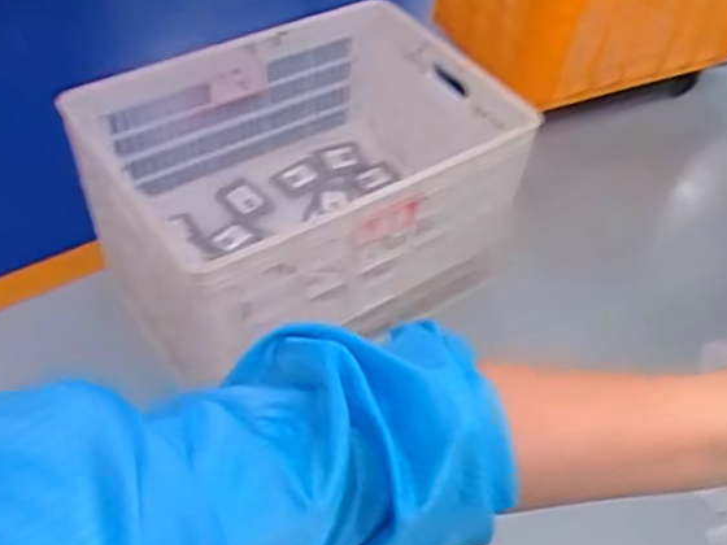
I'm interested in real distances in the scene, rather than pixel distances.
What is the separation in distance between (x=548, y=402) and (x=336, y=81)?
125.5 cm

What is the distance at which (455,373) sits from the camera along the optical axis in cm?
36.8

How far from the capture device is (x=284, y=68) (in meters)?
1.428

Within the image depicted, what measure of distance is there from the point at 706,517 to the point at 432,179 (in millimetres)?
722

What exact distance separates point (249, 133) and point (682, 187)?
1513 millimetres

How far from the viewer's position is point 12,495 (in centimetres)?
23.8

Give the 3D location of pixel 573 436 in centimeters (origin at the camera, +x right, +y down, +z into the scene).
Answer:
(10.2, 8.0, 37.5)

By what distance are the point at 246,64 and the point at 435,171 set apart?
15.55 inches

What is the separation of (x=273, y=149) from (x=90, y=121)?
43.5 centimetres

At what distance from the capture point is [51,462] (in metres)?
0.252

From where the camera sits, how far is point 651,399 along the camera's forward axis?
0.370 metres

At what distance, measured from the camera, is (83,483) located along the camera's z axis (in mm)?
256

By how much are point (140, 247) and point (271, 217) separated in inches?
15.53

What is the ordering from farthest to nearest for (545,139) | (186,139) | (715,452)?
(545,139) > (186,139) > (715,452)

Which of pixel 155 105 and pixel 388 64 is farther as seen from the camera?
pixel 388 64

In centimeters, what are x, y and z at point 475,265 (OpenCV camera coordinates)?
(21.6, -1.4, 148.4)

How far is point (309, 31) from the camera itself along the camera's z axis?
1423mm

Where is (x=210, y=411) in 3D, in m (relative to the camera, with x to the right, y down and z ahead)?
(-0.064, 0.059, 0.324)

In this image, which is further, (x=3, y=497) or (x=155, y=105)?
(x=155, y=105)

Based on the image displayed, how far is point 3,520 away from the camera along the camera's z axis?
23.3 centimetres

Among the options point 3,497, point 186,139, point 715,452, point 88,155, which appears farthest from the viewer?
point 186,139

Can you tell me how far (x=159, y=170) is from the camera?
1313 millimetres

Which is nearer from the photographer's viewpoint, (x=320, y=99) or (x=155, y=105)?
(x=155, y=105)
